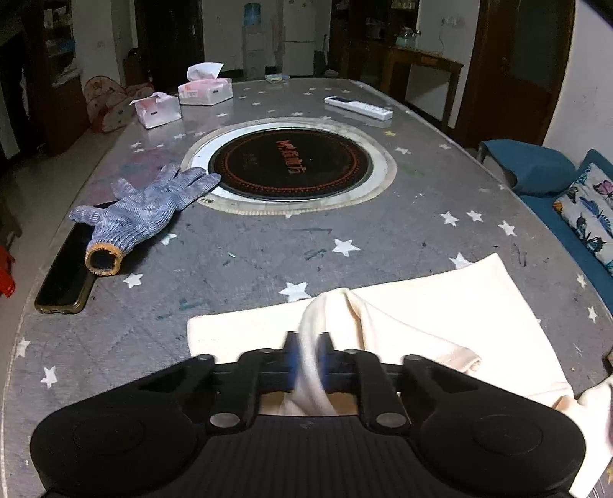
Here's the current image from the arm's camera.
1. Can you see a cream garment?
yes
2. Is point [478, 69] further away from the camera than the dark phone?
yes
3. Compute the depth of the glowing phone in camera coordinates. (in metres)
not visible
4. At which pixel can you see the grey star-print table, and how far away, in metres?
[383, 230], 0.3 metres
